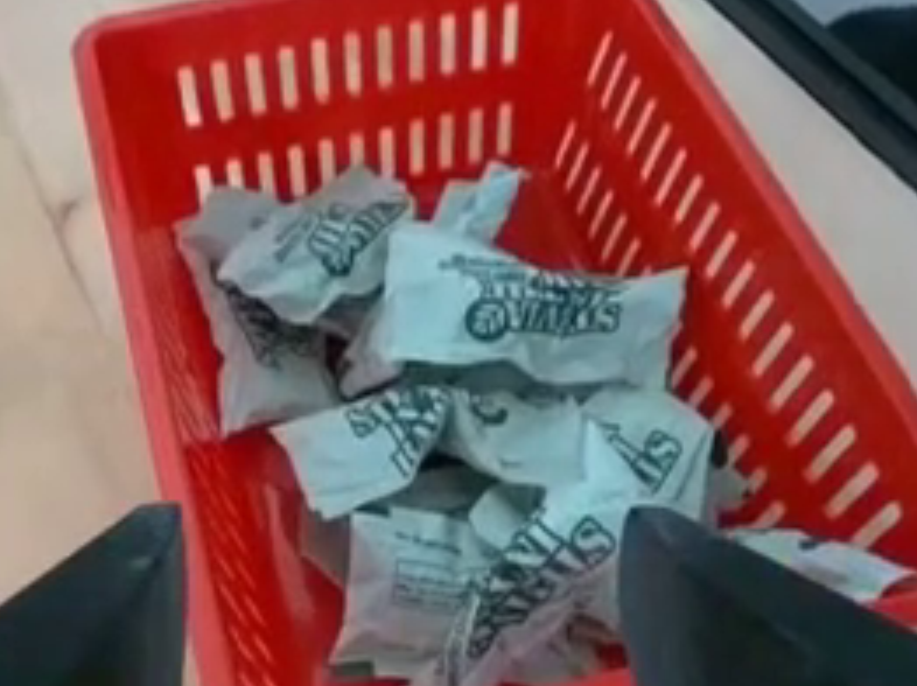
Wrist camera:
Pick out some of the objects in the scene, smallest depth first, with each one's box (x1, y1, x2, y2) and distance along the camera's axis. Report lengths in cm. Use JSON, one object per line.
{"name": "white candy packet", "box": [329, 508, 490, 676], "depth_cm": 18.4}
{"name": "white candy packet", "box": [270, 385, 452, 518], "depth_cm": 19.4}
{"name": "white candy packet", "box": [441, 388, 584, 486], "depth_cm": 19.8}
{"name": "white candy packet", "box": [350, 224, 686, 388], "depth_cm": 20.9}
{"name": "white candy packet", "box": [217, 164, 413, 326], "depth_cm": 22.4}
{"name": "white candy packet", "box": [178, 186, 340, 434], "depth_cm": 23.0}

